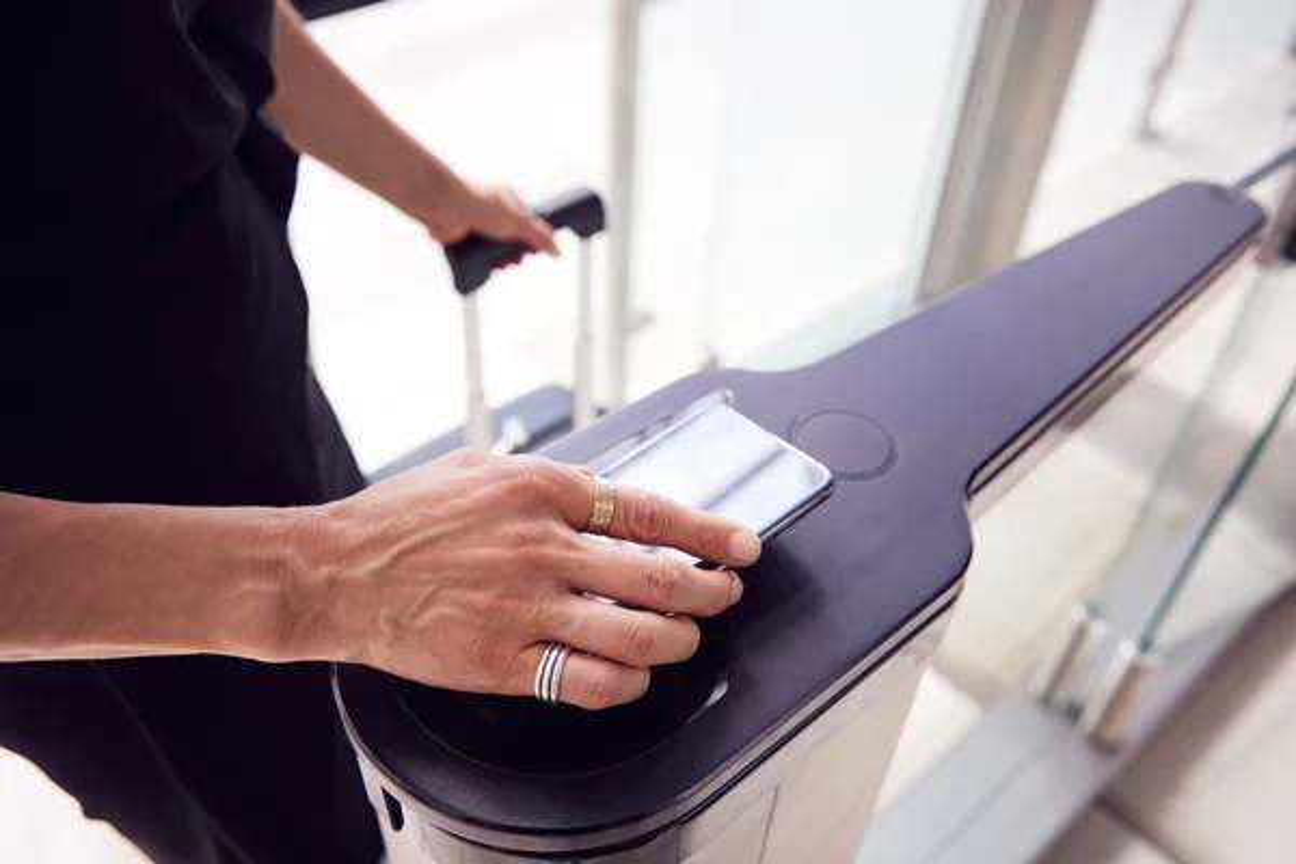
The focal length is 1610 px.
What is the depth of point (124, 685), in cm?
80.8
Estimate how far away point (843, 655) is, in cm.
62.0
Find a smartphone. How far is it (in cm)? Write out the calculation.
Pixel: (726, 471)
Endpoints: (608, 465), (830, 491)
Size in pixels = √((830 - 608)² + (491 - 465)²) = 224 px
Real size ≈ 9.0 cm
Distance from the camera = focal length × real size / size in pixels = 1610 × 9.0 / 224 = 64.7 cm
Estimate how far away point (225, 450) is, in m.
0.801
